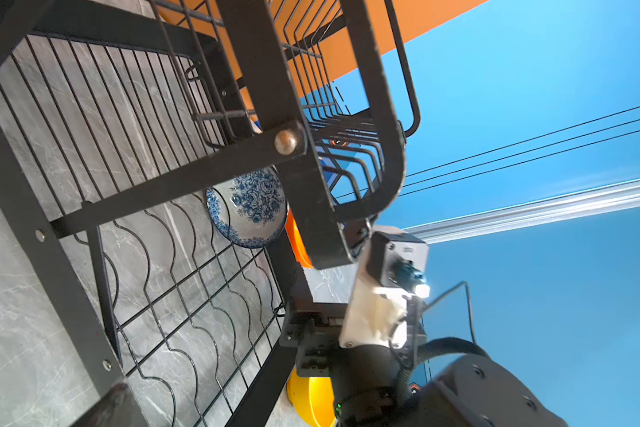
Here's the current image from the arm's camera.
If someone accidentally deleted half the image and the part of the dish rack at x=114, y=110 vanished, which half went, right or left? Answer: left
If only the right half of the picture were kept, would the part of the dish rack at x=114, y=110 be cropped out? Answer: yes
